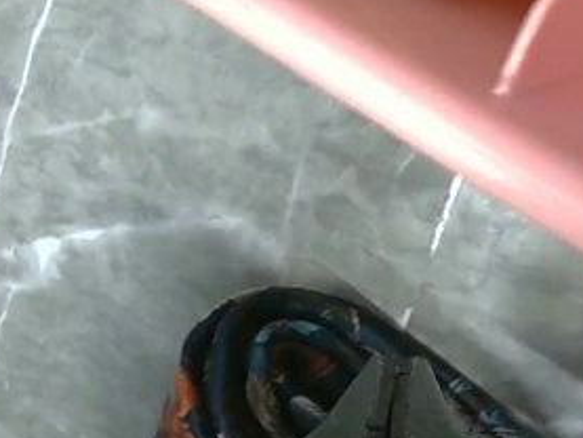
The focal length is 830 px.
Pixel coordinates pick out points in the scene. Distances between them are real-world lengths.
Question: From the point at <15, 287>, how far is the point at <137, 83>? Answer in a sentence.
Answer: Between the point at <15, 287> and the point at <137, 83>, the distance is 0.092 meters.

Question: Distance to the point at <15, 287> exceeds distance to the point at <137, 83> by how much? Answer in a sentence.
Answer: From the camera, the point at <15, 287> is more distant than the point at <137, 83> by 0.058 meters.

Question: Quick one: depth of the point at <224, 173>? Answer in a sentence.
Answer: The distance from the camera to the point at <224, 173> comes out to 0.201 meters.

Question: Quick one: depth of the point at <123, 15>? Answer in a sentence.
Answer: Looking through the camera, the point at <123, 15> is about 0.209 meters away.

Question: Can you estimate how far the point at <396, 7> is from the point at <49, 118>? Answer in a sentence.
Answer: The direct distance between the point at <49, 118> and the point at <396, 7> works out to 0.177 meters.

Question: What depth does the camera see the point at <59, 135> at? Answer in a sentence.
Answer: The camera is separated from the point at <59, 135> by 0.236 meters.

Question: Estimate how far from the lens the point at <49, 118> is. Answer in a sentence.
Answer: The point at <49, 118> appears at a camera distance of 0.237 meters.

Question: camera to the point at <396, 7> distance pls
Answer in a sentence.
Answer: The image puts the point at <396, 7> at a depth of 0.077 meters.

